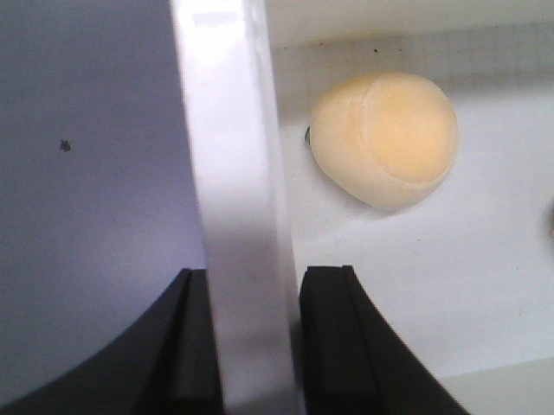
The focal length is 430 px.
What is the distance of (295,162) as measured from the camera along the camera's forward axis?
0.983ft

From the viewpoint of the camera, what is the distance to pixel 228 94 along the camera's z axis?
2.92 inches

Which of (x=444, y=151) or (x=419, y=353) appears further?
(x=419, y=353)

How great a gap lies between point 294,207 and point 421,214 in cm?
9.5

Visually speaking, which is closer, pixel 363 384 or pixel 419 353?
pixel 363 384

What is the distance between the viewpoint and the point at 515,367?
0.31 meters

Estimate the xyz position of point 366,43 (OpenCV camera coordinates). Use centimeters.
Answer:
(7.3, -10.6, 30.8)

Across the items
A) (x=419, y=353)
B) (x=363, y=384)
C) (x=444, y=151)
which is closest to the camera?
(x=363, y=384)

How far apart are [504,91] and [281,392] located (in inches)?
12.87

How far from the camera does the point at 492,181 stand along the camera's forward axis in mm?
321

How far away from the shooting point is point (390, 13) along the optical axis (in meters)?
0.25

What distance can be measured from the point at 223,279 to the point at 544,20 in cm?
34.6

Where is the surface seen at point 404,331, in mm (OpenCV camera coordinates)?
(99, 101, 304)

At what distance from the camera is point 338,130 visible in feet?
0.83

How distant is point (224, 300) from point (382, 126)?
191 mm

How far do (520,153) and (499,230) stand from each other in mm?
61

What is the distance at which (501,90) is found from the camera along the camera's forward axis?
32.7 centimetres

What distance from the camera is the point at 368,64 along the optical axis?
30.9cm

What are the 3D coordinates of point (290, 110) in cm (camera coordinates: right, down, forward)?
(1.8, -5.6, 29.9)

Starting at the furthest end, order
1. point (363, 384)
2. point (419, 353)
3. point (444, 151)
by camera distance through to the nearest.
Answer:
point (419, 353) > point (444, 151) > point (363, 384)

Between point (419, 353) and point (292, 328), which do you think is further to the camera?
point (419, 353)

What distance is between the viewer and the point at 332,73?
303mm
